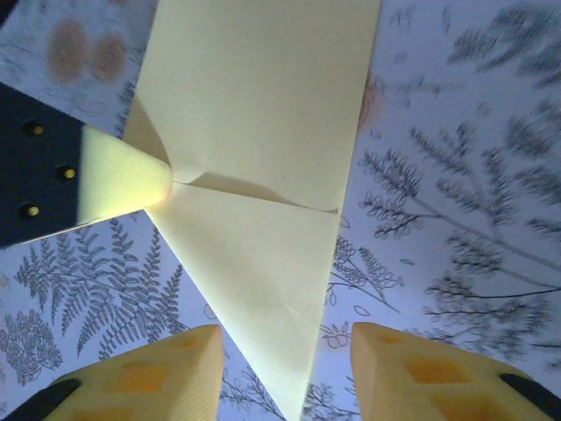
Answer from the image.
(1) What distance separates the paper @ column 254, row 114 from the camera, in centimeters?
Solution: 15.7 centimeters.
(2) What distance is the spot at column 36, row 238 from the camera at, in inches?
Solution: 4.5 inches.
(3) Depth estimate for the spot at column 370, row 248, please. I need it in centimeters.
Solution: 13.6 centimeters.
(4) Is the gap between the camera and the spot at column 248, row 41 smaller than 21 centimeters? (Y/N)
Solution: Y.
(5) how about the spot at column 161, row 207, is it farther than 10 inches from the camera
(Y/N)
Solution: N.
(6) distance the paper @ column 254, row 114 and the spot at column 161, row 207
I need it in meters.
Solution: 0.070 meters.
